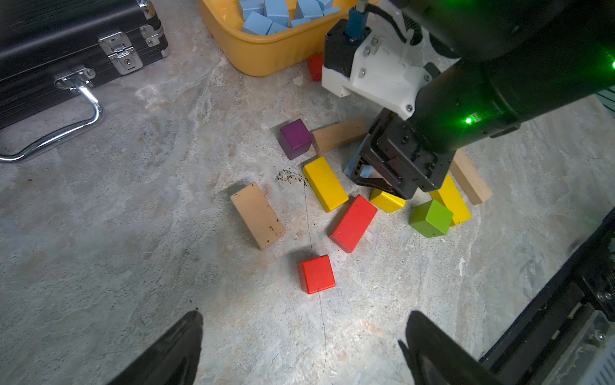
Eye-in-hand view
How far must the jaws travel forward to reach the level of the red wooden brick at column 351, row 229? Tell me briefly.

Looks like 14.0cm.

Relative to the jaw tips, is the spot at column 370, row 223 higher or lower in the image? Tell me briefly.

The spot at column 370, row 223 is higher in the image.

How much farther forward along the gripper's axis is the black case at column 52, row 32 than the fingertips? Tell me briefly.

Roughly 17.2cm ahead of the tips.

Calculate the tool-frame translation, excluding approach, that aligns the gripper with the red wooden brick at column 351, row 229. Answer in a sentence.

Move the gripper 5.4cm right and 5.3cm down.

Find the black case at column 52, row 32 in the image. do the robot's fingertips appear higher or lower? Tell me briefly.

In the image, the robot's fingertips appear lower than the black case at column 52, row 32.

